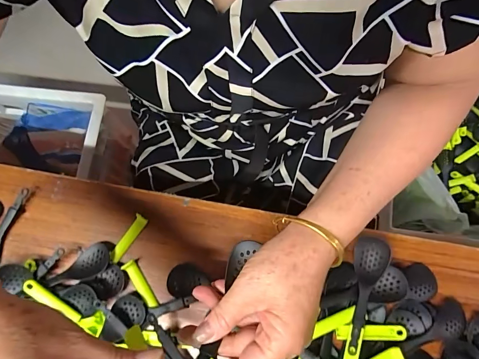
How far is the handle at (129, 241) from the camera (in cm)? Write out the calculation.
Opposite edges: (143, 216), (112, 263)
Physical span ≈ 7.1 cm
Apparent span = √((143 − 112)² + (263 − 216)²) = 56 px
Focal length ≈ 320 px
Distance from the camera = focal length × physical span ÷ apparent span = 320 × 7.1 ÷ 56 = 40.6 cm
